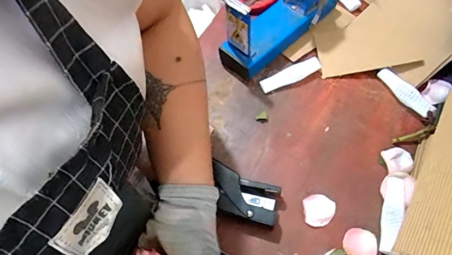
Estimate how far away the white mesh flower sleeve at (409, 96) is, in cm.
49.7
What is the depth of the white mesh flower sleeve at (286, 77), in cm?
52.5
